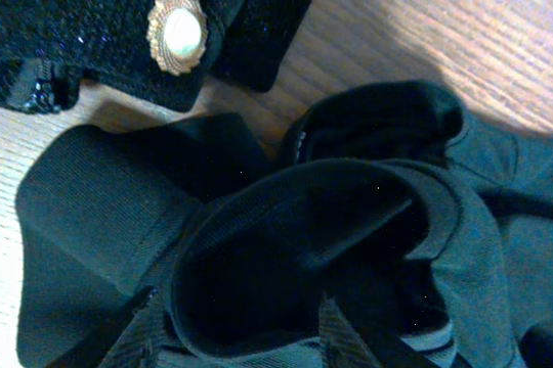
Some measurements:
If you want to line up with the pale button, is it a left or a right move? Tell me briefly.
The pale button? left.
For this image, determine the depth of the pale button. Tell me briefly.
Somewhere near 9.8cm.
